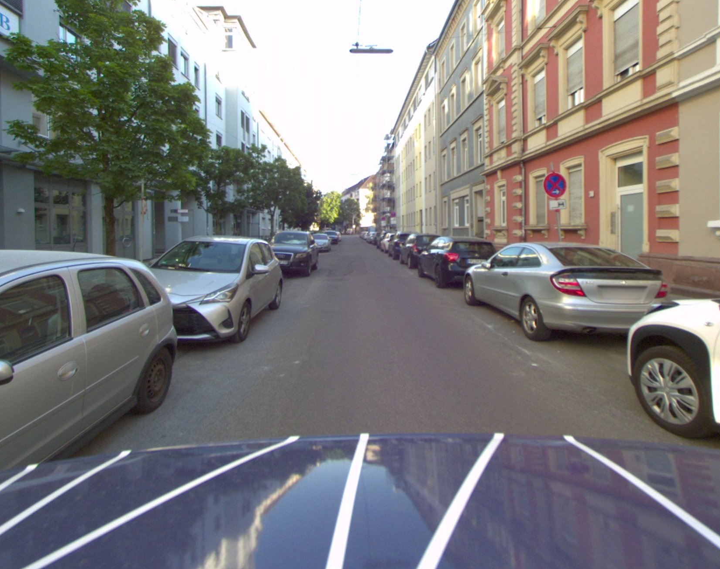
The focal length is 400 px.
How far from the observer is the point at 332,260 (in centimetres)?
2305

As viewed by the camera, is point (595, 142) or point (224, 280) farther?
point (595, 142)

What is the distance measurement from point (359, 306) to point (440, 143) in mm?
23374

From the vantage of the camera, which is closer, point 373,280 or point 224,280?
point 224,280

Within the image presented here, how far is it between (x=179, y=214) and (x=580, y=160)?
2112 cm

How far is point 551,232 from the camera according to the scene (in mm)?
13308

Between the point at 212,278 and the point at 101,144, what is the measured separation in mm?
4106

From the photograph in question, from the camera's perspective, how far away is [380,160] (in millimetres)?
60098

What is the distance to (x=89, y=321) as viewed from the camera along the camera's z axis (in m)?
2.95

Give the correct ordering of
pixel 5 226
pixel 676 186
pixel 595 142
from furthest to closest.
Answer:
pixel 5 226, pixel 595 142, pixel 676 186

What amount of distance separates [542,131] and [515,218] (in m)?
3.68

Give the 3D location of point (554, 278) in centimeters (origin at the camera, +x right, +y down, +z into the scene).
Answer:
(261, -9, 530)

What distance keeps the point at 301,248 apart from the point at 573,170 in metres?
9.51

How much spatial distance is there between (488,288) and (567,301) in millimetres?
2228

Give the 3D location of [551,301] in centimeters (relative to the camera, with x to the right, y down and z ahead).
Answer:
(251, 20, 520)

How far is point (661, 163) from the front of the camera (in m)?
8.25

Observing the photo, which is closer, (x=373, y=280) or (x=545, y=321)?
(x=545, y=321)

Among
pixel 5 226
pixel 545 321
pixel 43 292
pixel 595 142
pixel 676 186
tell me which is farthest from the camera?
pixel 5 226

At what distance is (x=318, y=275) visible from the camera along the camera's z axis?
15.9 m

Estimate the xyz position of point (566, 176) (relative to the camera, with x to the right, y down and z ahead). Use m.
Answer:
(6.58, -3.44, 12.16)

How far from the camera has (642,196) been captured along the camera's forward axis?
30.3 feet

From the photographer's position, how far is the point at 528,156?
14029 mm

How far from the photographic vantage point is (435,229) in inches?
1229
